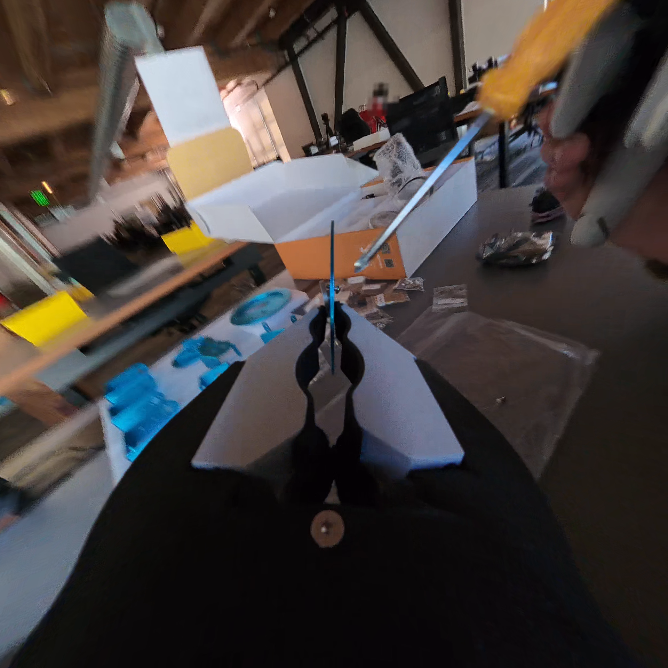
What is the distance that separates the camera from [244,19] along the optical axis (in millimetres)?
4900

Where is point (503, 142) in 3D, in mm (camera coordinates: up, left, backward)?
(1428, -1265, -2086)

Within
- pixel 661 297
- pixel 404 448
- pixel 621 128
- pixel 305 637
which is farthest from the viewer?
pixel 661 297

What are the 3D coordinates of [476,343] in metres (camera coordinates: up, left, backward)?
(-0.009, -0.145, -0.287)

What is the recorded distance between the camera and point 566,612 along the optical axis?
0.04 metres

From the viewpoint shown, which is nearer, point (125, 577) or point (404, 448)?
point (125, 577)

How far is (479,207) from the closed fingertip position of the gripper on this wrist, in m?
0.55

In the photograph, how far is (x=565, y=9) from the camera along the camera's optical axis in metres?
0.09

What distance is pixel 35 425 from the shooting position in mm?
2380

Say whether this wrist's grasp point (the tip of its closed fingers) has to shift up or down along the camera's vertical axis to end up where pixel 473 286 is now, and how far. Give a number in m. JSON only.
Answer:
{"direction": "up", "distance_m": 0.048}

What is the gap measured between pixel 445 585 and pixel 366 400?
43 mm

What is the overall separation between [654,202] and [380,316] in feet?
0.84

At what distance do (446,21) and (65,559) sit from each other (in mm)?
7312

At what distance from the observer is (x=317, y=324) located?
0.12 m

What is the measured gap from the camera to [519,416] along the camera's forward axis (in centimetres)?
21.4

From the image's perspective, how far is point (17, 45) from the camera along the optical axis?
3.56 m

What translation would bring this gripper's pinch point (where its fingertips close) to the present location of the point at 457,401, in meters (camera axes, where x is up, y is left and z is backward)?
(-0.034, -0.036, 0.072)

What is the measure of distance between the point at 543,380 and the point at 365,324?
200 mm

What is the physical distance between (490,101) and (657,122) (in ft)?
0.24

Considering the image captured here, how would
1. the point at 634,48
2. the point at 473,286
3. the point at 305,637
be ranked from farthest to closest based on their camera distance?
1. the point at 473,286
2. the point at 634,48
3. the point at 305,637

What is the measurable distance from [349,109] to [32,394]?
4.39 metres

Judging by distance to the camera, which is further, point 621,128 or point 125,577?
point 621,128

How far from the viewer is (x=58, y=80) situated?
4.49 meters

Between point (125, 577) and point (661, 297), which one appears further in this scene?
point (661, 297)

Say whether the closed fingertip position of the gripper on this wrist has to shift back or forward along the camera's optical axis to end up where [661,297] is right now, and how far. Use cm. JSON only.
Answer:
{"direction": "forward", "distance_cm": 9.9}

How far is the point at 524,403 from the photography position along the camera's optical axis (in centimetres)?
22.1

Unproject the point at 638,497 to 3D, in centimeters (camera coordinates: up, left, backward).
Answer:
(-9.1, -17.0, -15.6)
